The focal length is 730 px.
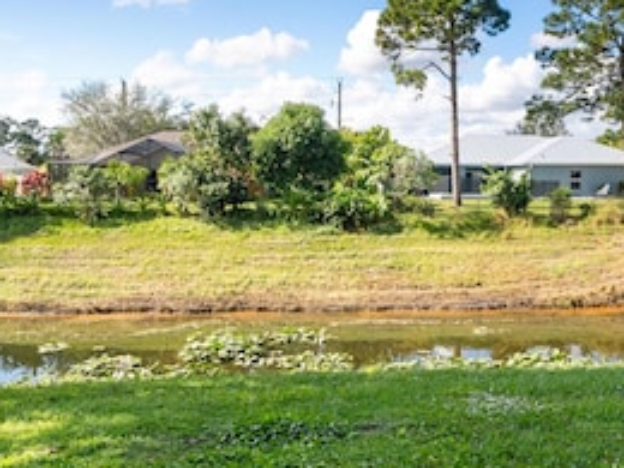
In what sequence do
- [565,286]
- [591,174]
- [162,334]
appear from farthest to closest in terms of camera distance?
1. [591,174]
2. [565,286]
3. [162,334]

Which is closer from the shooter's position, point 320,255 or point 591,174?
point 320,255

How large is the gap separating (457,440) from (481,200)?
24.9 m

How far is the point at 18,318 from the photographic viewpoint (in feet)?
65.3

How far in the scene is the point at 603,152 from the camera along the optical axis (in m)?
35.7

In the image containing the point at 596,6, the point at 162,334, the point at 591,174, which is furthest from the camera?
the point at 591,174

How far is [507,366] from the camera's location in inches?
426

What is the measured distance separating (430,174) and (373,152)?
9.02ft

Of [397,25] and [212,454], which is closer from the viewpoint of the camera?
[212,454]

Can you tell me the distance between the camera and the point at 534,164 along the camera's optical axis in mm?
35101

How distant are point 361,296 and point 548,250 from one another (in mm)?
6915

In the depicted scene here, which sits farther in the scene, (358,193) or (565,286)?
(358,193)

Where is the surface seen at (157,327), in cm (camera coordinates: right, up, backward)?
(-344, -213, -1836)

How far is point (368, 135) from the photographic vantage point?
3189cm

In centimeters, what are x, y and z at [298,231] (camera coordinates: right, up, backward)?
(-28, 13, -2467)

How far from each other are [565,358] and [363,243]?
11524mm

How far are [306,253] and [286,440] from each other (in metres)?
17.1

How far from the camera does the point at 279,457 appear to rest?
18.3 ft

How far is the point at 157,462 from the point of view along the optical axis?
18.7 feet

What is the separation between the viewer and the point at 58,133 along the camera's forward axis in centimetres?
5717

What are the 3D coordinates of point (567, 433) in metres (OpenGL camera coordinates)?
(2.04, -1.59, -5.67)

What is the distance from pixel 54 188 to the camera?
97.9 feet

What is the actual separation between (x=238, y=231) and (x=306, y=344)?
955 cm
